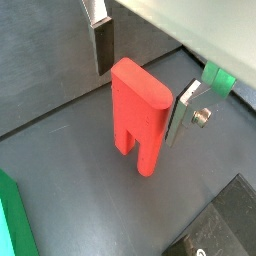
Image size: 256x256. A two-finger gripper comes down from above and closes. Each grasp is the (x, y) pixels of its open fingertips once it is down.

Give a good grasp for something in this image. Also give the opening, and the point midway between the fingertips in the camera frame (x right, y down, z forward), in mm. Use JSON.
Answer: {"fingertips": [[109, 83], [167, 147]], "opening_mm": 88, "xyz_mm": [10, -14, 166]}

